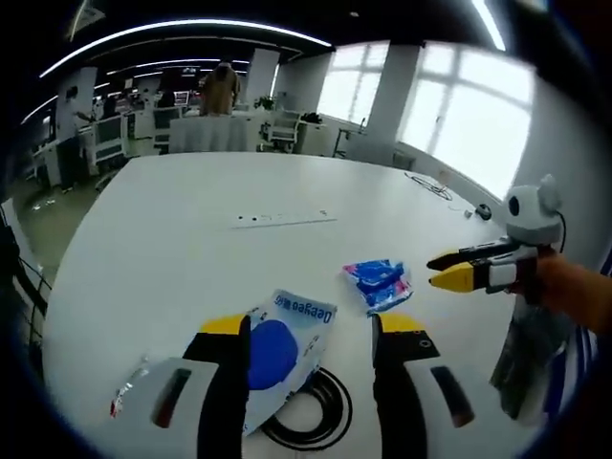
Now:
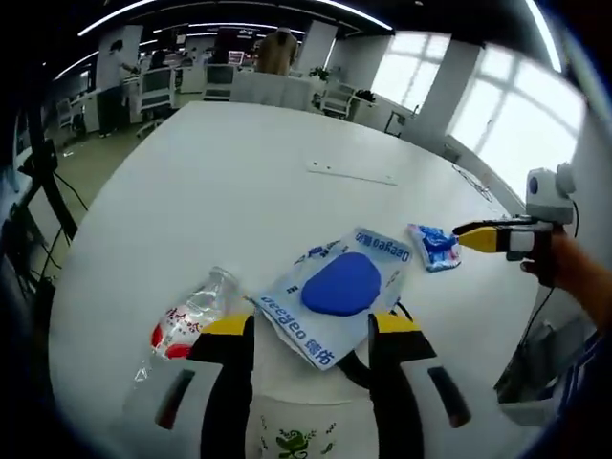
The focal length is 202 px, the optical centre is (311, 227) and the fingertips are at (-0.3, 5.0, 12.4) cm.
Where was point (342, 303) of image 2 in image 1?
[258, 378]
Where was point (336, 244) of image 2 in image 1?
[255, 311]
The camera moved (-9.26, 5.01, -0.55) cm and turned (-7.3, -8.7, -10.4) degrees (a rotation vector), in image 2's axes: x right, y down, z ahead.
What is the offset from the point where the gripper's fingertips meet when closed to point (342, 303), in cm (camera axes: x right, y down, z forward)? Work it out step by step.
In image 1: (258, 378)
Lens distortion: too large to triangulate
Depth by eye ≈ 20.3 cm
Right of the camera ≈ 3.3 cm
Down from the camera ≈ 8.1 cm
Offset = (right, down, depth) - fingertips = (3.3, 8.1, 20.3) - (-0.3, 5.0, 12.4) = (3.6, 3.1, 7.9) cm
Between the fingers? no
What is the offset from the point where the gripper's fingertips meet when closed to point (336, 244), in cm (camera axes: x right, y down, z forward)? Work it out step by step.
In image 1: (255, 311)
Lens distortion: too large to triangulate
Depth by eye ≈ 28.9 cm
Right of the camera = (x - centre x) · depth / focal length = (336 - 311) · 28.9 / 202 = 3.6 cm
Down from the camera = (y - centre y) · depth / focal length = (244 - 227) · 28.9 / 202 = 2.4 cm
Offset = (right, down, depth) - fingertips = (3.6, 2.4, 28.9) - (-0.3, 5.0, 12.4) = (3.9, -2.6, 16.5) cm
Between the fingers? no
